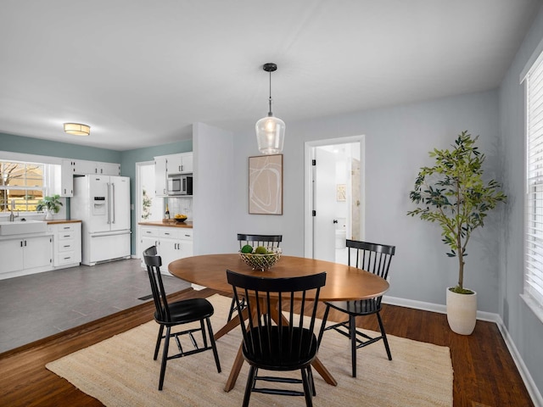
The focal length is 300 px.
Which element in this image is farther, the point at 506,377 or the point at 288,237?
the point at 288,237

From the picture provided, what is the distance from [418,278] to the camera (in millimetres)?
3592

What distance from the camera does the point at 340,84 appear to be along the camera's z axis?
3053 mm

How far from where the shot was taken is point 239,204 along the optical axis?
5.02 metres

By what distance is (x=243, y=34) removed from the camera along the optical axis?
2.14 metres

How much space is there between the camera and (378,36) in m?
2.17

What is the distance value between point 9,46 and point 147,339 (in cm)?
263

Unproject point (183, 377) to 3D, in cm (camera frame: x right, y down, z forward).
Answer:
(-64, 126, 218)

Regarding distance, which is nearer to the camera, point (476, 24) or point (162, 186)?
point (476, 24)

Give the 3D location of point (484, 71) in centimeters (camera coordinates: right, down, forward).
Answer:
(195, -121, 276)

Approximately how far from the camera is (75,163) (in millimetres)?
6117

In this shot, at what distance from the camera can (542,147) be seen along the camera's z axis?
1.98 meters

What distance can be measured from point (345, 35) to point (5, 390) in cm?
342

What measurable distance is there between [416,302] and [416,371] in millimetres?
1486

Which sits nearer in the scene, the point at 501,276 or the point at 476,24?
the point at 476,24

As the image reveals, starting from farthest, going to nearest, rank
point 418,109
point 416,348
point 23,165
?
point 23,165, point 418,109, point 416,348

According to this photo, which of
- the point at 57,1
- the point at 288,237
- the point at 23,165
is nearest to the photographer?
the point at 57,1

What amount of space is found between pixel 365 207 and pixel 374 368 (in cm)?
205

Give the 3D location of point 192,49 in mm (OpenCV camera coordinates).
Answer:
(-621, -1206, 2361)

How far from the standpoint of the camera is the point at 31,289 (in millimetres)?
4328

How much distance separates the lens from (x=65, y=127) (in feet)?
14.7

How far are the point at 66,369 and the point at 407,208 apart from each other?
3675 millimetres

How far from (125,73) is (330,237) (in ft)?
12.0
